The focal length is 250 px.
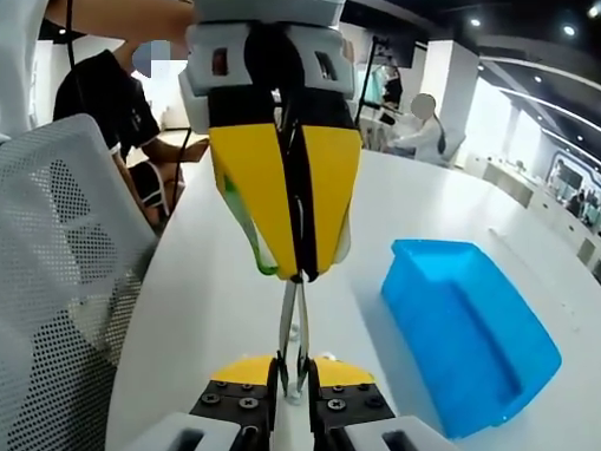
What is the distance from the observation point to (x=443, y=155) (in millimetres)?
2029

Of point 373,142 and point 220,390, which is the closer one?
point 220,390

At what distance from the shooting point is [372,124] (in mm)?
2101

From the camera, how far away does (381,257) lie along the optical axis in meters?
0.266

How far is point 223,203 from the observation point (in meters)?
0.318

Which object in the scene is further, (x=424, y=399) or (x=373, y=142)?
(x=373, y=142)

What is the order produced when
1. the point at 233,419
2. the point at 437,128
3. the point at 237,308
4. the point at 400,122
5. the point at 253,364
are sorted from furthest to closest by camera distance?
the point at 400,122, the point at 437,128, the point at 237,308, the point at 253,364, the point at 233,419

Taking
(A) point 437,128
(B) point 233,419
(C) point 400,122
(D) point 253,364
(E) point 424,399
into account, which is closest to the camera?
(B) point 233,419

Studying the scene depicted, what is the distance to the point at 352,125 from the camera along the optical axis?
0.082 metres

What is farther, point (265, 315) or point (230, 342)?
point (265, 315)

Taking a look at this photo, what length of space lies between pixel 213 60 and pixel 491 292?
0.285 meters

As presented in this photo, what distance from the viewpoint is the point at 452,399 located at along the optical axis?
10.8cm

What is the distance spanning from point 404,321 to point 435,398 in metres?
0.069

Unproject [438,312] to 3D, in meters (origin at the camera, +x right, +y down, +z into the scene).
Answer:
(0.092, 0.056, 0.141)

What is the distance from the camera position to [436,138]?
198.0 cm

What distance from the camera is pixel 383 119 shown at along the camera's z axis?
2182mm

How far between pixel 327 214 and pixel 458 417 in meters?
0.154

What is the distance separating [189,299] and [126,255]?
87 mm

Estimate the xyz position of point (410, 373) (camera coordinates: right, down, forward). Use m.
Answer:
(0.081, 0.106, 0.146)

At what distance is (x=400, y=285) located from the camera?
18.8cm

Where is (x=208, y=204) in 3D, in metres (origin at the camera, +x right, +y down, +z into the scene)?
(-0.120, -0.028, 0.312)

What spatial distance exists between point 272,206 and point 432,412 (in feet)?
0.566

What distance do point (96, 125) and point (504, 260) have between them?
57.5 centimetres
